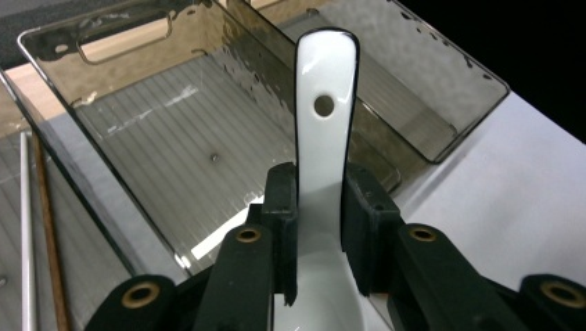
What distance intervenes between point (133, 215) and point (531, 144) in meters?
0.451

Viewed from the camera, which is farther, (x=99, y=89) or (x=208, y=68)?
(x=208, y=68)

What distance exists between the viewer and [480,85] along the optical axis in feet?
1.022

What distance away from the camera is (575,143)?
389 mm

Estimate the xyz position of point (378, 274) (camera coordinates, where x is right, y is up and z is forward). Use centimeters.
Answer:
(2.2, -2.7, 7.5)

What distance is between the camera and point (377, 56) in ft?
1.265

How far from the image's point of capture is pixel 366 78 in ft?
1.224

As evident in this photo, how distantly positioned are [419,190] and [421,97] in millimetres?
129

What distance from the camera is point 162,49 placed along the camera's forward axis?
308mm

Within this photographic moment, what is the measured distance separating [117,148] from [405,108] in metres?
0.311

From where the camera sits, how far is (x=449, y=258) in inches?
2.39

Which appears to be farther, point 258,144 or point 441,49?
point 441,49

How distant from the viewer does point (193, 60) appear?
0.333m

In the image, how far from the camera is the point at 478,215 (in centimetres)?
30.8

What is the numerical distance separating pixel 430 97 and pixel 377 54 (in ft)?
0.282

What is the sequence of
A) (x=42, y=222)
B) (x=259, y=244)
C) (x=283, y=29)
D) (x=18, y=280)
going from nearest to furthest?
(x=259, y=244) < (x=18, y=280) < (x=42, y=222) < (x=283, y=29)

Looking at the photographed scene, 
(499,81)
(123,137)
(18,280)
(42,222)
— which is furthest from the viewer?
(499,81)

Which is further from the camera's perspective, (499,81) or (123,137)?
(499,81)

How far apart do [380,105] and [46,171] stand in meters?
0.334

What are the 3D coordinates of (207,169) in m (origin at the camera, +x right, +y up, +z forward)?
(-0.078, -0.004, 0.274)

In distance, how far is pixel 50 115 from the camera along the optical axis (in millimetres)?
269

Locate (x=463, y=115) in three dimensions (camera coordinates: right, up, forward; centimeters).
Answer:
(19.5, 5.7, 34.2)

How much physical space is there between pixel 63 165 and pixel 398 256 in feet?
0.655
